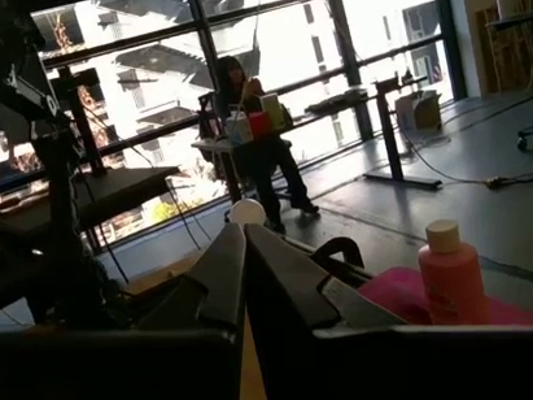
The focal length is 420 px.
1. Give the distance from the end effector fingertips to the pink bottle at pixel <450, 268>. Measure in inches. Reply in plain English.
The gap between the jaw tips and the pink bottle at pixel <450, 268> is about 13 in.
